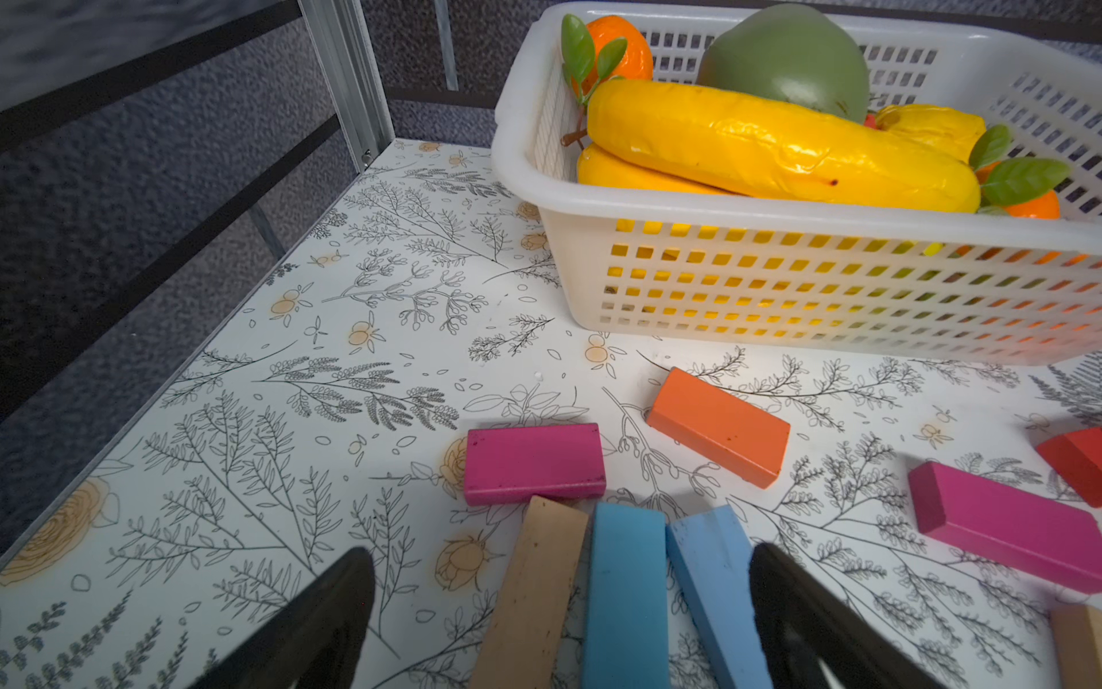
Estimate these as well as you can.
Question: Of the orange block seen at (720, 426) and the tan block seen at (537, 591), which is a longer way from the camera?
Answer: That's the orange block.

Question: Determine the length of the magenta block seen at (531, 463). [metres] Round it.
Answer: Roughly 0.06 metres.

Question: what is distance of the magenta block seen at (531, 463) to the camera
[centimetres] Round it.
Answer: That's 17 centimetres.

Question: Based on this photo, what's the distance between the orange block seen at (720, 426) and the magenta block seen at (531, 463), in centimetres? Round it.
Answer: That's roughly 9 centimetres.

